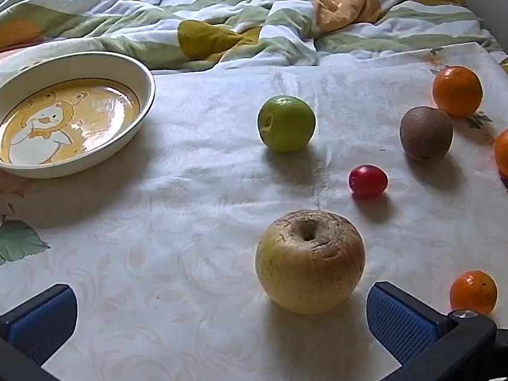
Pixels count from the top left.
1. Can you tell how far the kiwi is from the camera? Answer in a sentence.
The distance from the camera to the kiwi is 380 mm.
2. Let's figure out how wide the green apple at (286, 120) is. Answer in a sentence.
A gripper closing on the green apple at (286, 120) needs an opening of about 51 mm.
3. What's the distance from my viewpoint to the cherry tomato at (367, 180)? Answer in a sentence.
The scene depth at the cherry tomato at (367, 180) is 360 mm.
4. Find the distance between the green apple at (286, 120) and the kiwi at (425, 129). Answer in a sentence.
The actual distance between the green apple at (286, 120) and the kiwi at (425, 129) is close to 128 mm.
